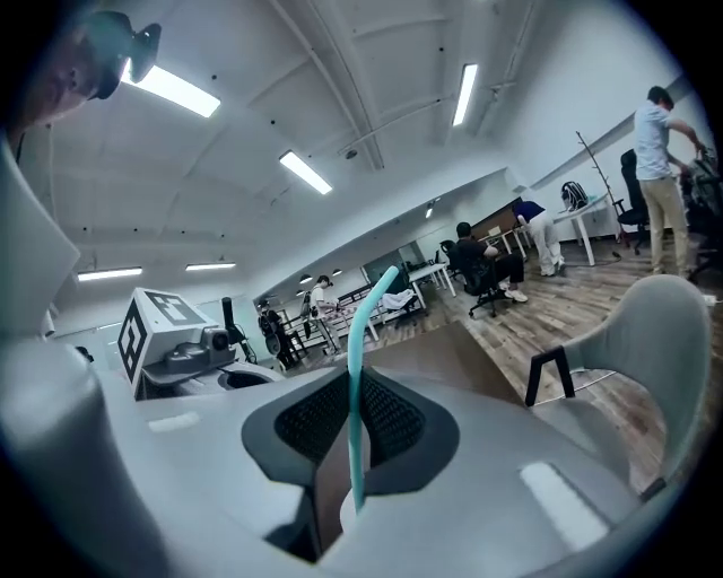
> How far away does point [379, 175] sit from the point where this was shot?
3.457 m
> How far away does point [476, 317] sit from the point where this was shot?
1.989 m
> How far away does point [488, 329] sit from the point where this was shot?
1.590 m
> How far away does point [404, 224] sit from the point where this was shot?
4.895 m
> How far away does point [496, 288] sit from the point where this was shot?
1.898 m
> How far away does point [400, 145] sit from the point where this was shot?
2.901 m
